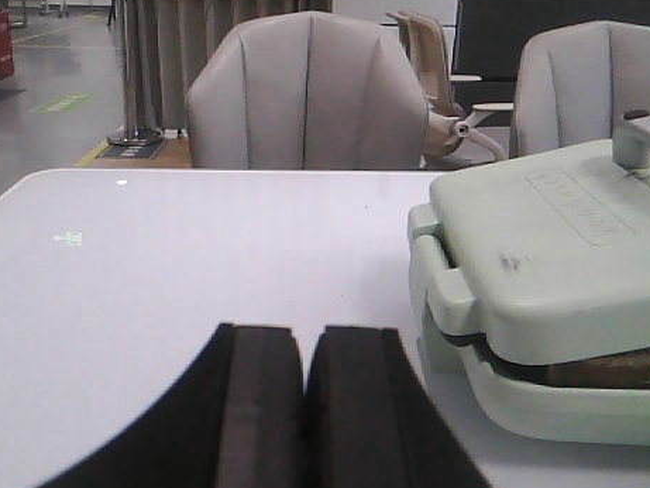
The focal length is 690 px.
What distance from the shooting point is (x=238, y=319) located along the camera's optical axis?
54.7cm

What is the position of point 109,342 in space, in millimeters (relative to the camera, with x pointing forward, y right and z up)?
(512, -159, -72)

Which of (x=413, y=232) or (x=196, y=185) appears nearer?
(x=413, y=232)

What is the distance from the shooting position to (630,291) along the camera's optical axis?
1.163ft

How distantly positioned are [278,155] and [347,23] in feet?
1.051

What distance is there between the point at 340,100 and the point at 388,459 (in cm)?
141.5

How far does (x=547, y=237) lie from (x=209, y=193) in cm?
49.6

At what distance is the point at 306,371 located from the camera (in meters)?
0.468

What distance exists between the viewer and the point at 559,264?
0.389m

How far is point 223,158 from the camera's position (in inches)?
55.93

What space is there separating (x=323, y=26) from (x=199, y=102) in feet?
1.077

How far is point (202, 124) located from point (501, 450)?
108.7 centimetres

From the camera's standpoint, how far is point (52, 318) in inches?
21.36

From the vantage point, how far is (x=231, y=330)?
11.3 cm

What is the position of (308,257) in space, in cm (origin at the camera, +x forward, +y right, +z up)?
(66.3, -1.6, -1.3)

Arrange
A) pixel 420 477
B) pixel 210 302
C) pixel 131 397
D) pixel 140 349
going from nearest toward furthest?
pixel 420 477 → pixel 131 397 → pixel 140 349 → pixel 210 302

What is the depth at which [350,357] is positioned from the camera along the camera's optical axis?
0.347 feet

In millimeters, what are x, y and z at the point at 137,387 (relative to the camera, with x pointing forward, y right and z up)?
(459, -124, -94)

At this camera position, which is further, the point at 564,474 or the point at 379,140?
the point at 379,140

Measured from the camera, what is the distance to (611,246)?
0.393 metres

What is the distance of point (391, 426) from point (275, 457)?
0.051 ft

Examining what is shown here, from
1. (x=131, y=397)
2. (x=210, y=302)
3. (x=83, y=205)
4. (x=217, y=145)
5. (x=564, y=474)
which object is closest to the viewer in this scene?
(x=564, y=474)

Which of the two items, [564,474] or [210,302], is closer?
[564,474]
